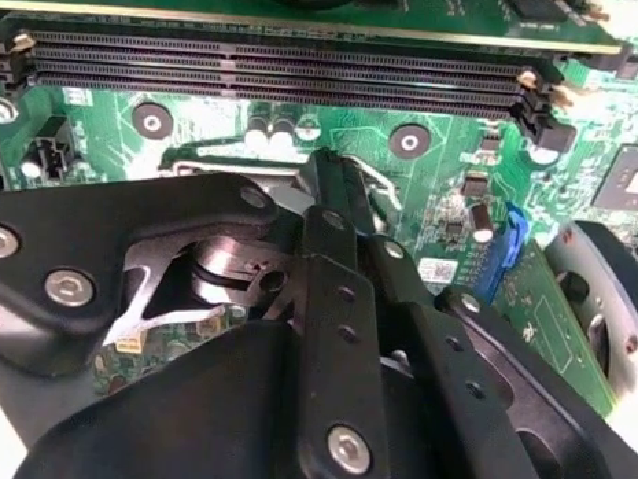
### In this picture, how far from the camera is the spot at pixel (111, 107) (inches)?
5.9 in

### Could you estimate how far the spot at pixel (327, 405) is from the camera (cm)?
6.8 cm

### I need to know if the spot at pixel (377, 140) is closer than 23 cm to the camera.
Yes

